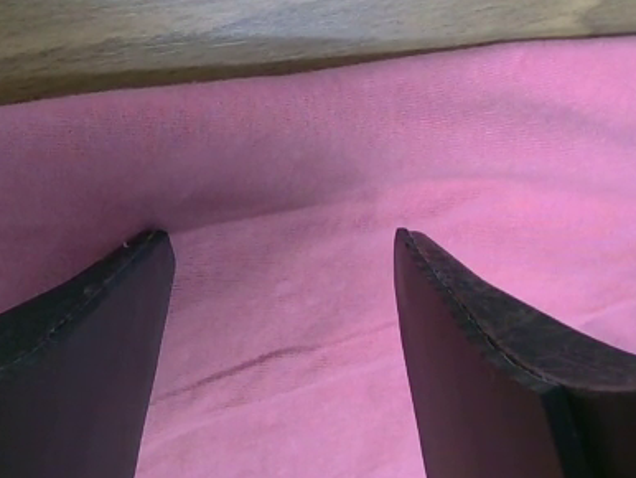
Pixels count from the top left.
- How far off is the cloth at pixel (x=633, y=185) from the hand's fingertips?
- 15.2 cm
